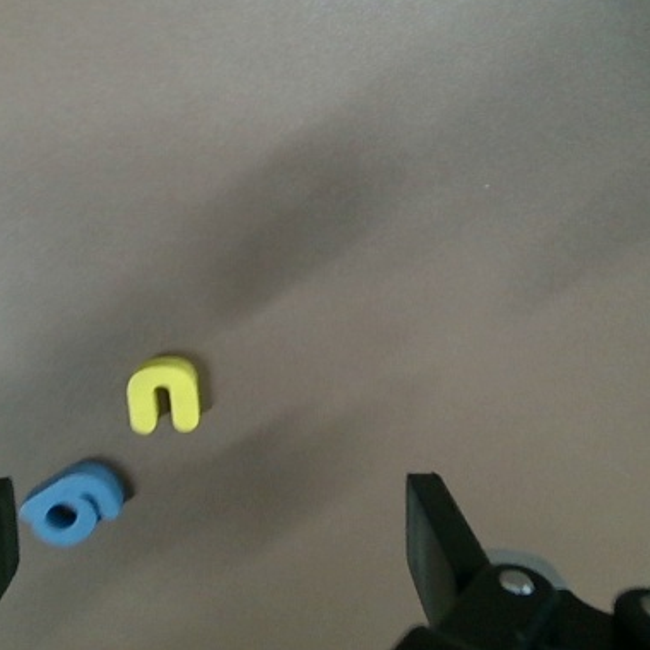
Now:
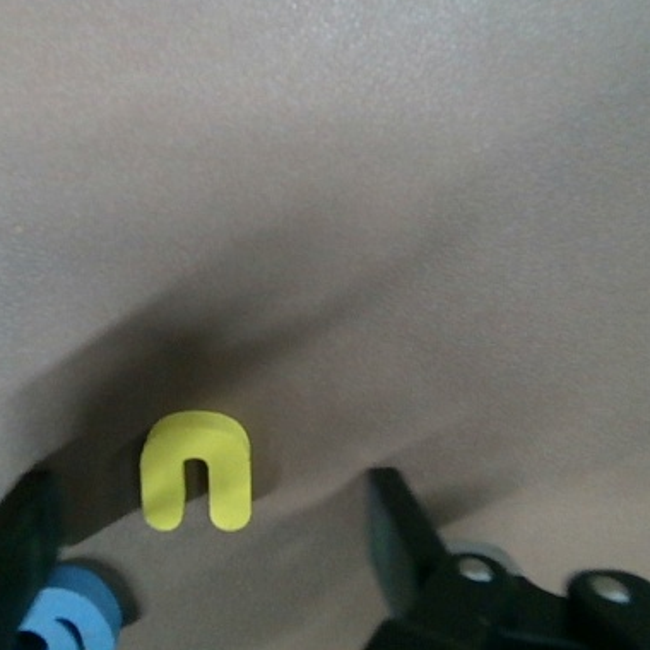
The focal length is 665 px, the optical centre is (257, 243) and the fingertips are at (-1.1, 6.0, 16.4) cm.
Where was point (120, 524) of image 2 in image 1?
[117, 432]
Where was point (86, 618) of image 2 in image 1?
[100, 493]
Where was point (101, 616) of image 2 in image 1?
[109, 489]
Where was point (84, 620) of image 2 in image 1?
[99, 494]
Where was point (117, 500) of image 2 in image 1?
[114, 416]
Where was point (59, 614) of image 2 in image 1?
[83, 491]
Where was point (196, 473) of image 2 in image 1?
[163, 397]
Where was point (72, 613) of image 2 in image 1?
[91, 490]
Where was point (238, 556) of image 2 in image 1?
[196, 450]
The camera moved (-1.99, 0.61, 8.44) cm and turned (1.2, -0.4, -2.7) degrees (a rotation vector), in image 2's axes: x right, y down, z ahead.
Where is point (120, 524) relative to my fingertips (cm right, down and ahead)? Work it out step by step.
In image 1: (117, 432)
Lens distortion: small
Without the rotation = (117, 432) rotated by (-1.2, 0.4, 2.7) degrees = (112, 440)
Shift in y = 440 - 524 = -84 px
Pixels from centre = 440 - 243 = 197 px
Depth = (focal length * move down - pixels from centre * move ahead) / shift = (665 * 0.61 - 197 * 8.44) / (-84) = (405.65 - 1662.68) / (-84) = -1257.03 / (-84) = 15.0 cm
Right of the camera = (x - centre x) * depth / focal length = (120 - 257) * 15.0 / 665 = -3.1 cm
Down from the camera = (y - centre y) * depth / focal length = (524 - 243) * 15.0 / 665 = 6.3 cm
From the fingertips = (right, down, depth) - fingertips = (-3.1, 6.3, 15.0) - (-1.1, 6.0, 16.4) = (-2.0, 0.3, -1.4) cm
Is that point where the fingertips would close? maybe
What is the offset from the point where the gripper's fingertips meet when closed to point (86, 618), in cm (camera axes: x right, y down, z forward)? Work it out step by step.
In image 1: (100, 493)
Lens distortion: small
Without the rotation = (100, 493) rotated by (-1.2, 0.4, 2.7) degrees = (92, 501)
Shift in y = 501 - 618 = -117 px
Pixels from centre = 501 - 243 = 258 px
Depth = (focal length * move down - pixels from centre * move ahead) / shift = (665 * 0.61 - 258 * 8.44) / (-117) = (405.65 - 2177.52) / (-117) = -1771.87 / (-117) = 15.1 cm
Right of the camera = (x - centre x) * depth / focal length = (86 - 257) * 15.1 / 665 = -3.9 cm
Down from the camera = (y - centre y) * depth / focal length = (618 - 243) * 15.1 / 665 = 8.5 cm
From the fingertips = (right, down, depth) - fingertips = (-3.9, 8.5, 15.1) - (-1.1, 6.0, 16.4) = (-2.8, 2.5, -1.3) cm
Is that point where the fingertips would close? no
